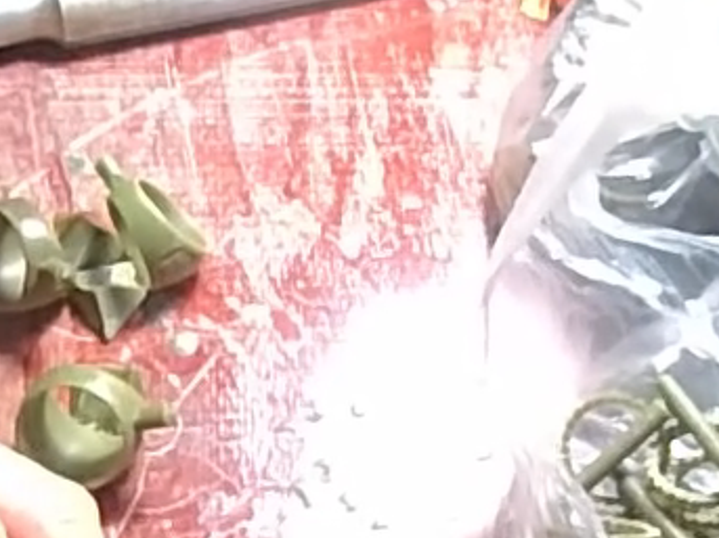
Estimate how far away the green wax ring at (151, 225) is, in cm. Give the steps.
Edges: (103, 158), (185, 285)
Physical size ≈ 3.8 cm
Size in the image = √((185 - 103)² + (285 - 158)²) = 151 px
Focal length ≈ 1190 px
Distance from the camera = focal length · physical size / size in the image = 1190 · 3.8 / 151 = 29.9 cm
